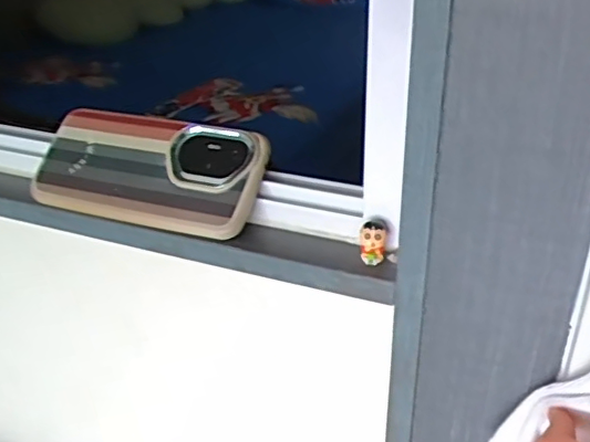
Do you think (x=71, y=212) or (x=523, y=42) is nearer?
(x=523, y=42)

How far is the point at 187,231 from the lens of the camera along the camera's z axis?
405 mm

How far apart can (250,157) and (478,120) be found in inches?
6.31

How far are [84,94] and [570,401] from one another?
122.7cm

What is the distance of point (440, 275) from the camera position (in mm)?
349

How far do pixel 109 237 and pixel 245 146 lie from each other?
10.9cm

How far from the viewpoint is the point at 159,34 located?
165.6 centimetres

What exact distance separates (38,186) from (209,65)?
1214 mm

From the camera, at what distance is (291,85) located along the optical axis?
141.9cm

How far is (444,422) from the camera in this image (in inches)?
15.65

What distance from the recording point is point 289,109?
1.297m

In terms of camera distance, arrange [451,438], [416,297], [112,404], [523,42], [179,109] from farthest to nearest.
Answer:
[179,109] > [112,404] > [451,438] > [416,297] > [523,42]

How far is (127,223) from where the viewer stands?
41.7 centimetres

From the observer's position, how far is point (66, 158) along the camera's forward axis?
43.9cm

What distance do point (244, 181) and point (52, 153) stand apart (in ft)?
0.479

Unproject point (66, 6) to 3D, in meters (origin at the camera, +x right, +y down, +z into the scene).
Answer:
(-0.502, -0.475, 1.411)

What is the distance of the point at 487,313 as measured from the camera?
0.351 meters

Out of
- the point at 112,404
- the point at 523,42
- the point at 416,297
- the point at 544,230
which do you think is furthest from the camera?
the point at 112,404

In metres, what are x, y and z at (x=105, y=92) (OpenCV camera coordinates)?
(-0.401, -0.273, 1.353)

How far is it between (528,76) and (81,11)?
4.537ft

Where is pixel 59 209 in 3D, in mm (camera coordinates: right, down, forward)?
(-158, -8, 431)

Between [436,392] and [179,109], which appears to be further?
[179,109]
